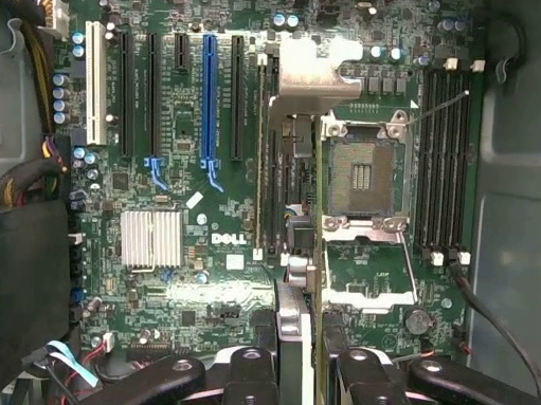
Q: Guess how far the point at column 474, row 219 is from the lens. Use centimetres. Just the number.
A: 32.3
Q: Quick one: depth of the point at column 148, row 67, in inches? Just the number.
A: 11.8
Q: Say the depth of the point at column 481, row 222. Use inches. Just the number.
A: 12.5
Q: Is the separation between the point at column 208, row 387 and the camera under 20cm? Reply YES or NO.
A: YES
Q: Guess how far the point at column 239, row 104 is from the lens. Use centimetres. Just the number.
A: 30.1
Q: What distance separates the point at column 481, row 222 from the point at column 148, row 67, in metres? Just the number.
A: 0.275
